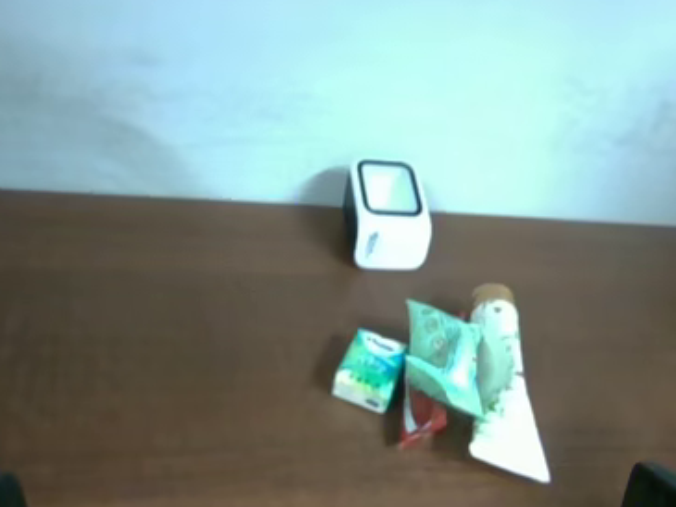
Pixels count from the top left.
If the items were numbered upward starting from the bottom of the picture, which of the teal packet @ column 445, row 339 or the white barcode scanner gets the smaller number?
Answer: the teal packet
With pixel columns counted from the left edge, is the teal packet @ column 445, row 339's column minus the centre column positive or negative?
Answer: positive
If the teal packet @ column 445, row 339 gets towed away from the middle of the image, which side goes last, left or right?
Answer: left
